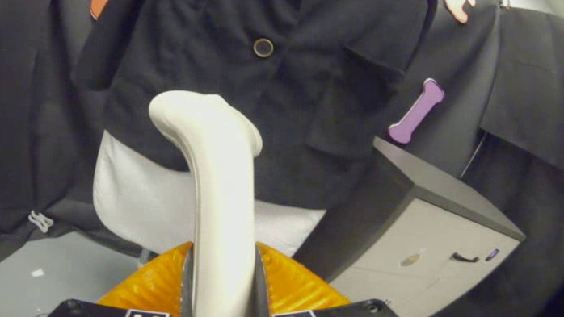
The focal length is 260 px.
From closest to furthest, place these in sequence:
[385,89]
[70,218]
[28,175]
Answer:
[385,89] < [28,175] < [70,218]

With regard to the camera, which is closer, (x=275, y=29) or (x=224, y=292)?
(x=224, y=292)

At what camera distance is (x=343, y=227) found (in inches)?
15.00

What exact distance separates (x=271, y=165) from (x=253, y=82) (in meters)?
0.113

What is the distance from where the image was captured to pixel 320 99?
29.3 centimetres

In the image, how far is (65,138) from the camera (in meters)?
0.676

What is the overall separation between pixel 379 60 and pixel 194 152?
26.6 centimetres

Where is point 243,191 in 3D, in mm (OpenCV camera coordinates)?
(-19, 20, 133)

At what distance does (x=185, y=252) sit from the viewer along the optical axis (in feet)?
0.389

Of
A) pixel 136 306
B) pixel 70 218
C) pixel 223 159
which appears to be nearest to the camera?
pixel 136 306

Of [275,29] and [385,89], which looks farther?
[385,89]

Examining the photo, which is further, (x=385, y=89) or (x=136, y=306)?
(x=385, y=89)

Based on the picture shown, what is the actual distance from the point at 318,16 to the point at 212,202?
26.2 cm

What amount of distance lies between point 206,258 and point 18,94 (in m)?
0.832

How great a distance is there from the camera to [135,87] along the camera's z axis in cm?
23.6

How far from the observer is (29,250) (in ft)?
2.016

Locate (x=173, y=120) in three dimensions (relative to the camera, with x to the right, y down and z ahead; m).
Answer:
(-0.064, -0.026, 0.145)

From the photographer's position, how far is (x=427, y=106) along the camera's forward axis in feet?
2.993

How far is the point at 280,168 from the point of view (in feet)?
1.030

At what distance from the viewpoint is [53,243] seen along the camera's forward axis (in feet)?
2.441

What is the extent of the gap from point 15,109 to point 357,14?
0.901m

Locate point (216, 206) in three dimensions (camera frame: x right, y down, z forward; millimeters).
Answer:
(-31, 27, 122)

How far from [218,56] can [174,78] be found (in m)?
0.055
